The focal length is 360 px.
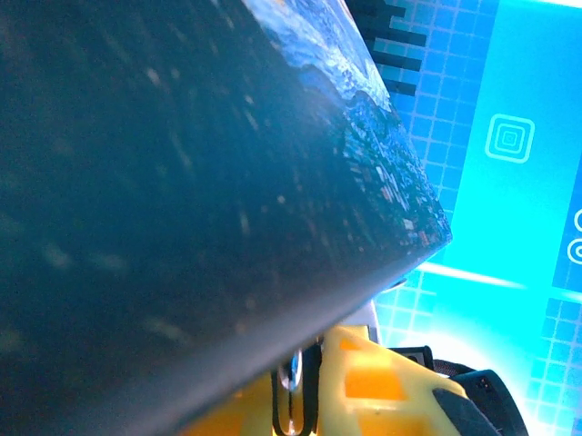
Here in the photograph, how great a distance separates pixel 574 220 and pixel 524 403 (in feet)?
1.087

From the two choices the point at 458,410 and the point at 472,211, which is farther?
the point at 472,211

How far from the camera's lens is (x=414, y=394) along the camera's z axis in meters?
0.062

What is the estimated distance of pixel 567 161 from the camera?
60.0cm

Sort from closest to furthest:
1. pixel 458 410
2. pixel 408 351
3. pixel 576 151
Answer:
pixel 458 410 < pixel 408 351 < pixel 576 151

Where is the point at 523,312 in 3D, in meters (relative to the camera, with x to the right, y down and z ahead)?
(0.404, 0.164, 0.608)

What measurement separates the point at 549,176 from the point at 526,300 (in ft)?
0.711

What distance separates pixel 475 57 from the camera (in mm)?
600

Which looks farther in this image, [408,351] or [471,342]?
[471,342]

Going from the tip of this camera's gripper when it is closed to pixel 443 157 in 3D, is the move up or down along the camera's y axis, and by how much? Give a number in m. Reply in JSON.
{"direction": "up", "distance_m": 0.137}

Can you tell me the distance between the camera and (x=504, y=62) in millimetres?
599

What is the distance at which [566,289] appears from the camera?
23.87 inches

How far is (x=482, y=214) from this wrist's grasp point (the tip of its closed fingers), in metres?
0.610

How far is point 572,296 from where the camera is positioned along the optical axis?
60.6 cm

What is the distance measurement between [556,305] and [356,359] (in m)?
0.708

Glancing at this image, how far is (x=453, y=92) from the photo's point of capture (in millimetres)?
602

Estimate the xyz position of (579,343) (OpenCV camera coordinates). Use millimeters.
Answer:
(501, 219, 608)

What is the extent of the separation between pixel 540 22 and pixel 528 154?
0.739 ft

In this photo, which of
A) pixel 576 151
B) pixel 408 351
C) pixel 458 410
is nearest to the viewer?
pixel 458 410

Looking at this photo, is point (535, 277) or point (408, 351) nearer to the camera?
point (408, 351)

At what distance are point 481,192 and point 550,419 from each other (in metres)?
0.415

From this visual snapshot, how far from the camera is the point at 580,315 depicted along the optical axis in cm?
60.7

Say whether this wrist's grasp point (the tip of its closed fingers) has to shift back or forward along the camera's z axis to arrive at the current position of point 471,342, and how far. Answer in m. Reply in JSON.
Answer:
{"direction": "forward", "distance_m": 0.518}

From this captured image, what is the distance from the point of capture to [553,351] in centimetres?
60.9

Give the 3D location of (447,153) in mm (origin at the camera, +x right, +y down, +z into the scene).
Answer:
(269, -109, 605)

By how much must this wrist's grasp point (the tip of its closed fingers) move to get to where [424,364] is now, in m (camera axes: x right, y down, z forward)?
(0.069, 0.043, 0.092)

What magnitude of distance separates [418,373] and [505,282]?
647 millimetres
